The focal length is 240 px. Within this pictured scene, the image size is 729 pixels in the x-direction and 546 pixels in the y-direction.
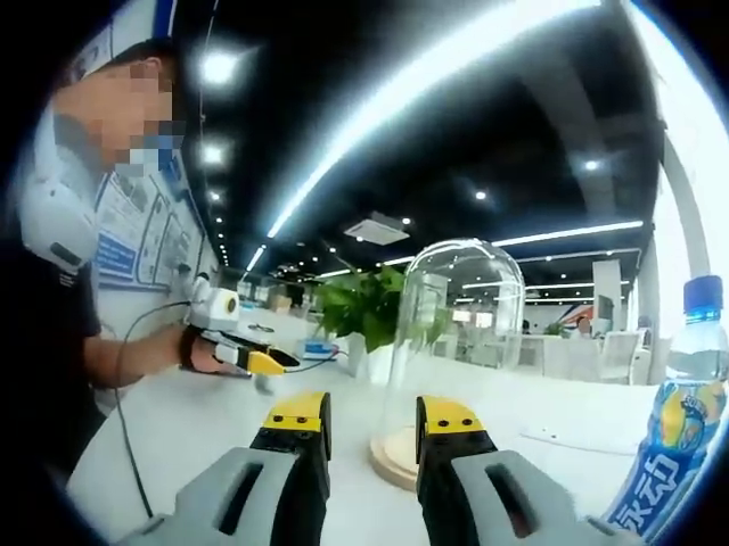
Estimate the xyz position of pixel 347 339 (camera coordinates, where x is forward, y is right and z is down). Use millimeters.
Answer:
(654, -71, 161)

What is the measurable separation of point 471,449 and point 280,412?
73 mm

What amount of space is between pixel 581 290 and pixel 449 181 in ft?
14.18

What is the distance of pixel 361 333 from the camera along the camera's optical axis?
1.912ft

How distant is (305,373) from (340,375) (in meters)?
0.10

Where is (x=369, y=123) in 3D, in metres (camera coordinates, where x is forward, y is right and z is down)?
(2.142, -0.043, -1.662)

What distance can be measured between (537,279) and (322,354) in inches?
224.21

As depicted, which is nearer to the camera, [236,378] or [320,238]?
[236,378]

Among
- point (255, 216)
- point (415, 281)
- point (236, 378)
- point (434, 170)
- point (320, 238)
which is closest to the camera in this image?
point (415, 281)

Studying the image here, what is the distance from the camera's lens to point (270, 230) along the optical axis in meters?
4.73

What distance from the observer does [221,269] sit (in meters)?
5.59

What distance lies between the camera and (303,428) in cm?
7.5

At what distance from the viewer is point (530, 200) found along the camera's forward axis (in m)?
2.72

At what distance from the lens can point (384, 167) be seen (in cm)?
283.9

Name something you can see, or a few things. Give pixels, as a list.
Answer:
- Mizone bottle (678, 444)
- cover (456, 341)

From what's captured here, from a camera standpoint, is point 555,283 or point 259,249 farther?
point 259,249

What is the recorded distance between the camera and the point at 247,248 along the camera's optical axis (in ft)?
18.65

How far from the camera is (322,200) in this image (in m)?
3.70
